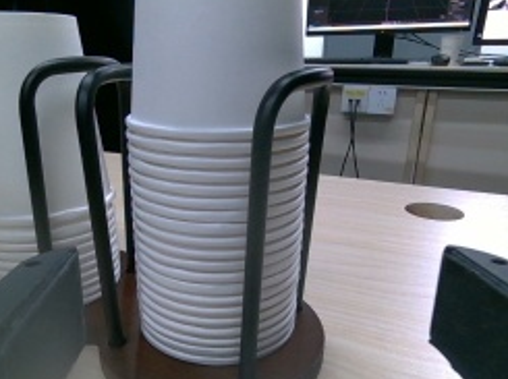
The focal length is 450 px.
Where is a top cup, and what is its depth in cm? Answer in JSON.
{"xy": [218, 40], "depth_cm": 14.5}
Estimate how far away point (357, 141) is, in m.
1.557
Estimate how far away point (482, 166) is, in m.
1.413
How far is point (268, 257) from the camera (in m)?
0.176
